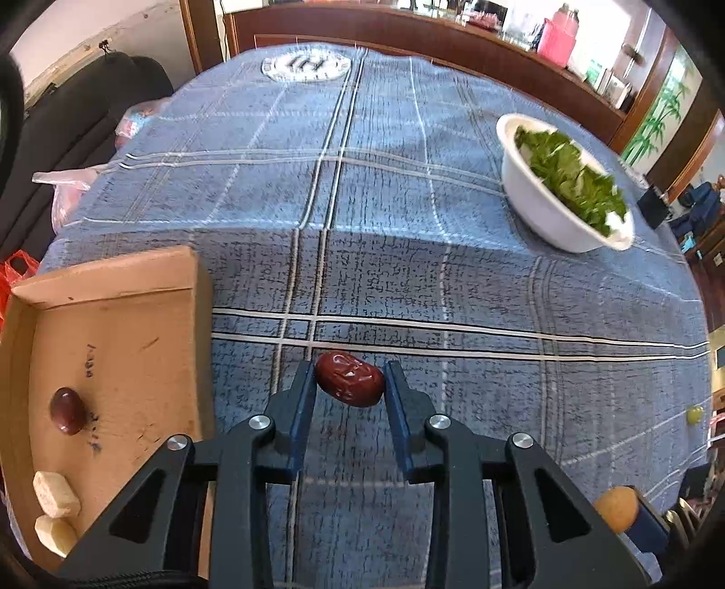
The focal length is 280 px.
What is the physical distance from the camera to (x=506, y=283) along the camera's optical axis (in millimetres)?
161

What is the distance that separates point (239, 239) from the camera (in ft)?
0.501

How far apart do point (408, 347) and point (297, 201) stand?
0.389 ft

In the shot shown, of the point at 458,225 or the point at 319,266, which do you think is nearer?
the point at 319,266

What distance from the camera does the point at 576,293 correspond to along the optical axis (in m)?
0.161

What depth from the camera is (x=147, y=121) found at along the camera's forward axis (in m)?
0.230

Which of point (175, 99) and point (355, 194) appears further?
point (175, 99)

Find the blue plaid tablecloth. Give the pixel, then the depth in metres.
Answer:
(408,205), 0.186 metres

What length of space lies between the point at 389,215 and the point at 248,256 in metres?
0.093

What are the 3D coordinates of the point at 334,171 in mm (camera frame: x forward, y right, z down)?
(194, -10, -93)

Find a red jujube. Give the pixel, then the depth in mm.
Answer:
(347, 378), 112 mm

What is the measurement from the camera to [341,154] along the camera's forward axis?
0.204 meters

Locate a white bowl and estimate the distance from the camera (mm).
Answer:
(543,216), 155 mm

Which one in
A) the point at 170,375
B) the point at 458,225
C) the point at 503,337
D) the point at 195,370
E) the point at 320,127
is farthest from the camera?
the point at 320,127

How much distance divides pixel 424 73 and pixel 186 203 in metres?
0.360

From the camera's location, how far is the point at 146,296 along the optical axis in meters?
0.141

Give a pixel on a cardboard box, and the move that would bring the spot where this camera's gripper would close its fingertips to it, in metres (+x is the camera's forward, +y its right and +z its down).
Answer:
(200, 316), offset (-0.014, -0.068, -0.026)

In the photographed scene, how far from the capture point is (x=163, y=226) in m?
0.160

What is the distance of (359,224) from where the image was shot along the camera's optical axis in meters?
0.170

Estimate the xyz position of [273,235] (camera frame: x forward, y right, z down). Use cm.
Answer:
(15.3, -4.3, -3.5)

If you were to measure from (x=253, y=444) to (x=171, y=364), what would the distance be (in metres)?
0.092
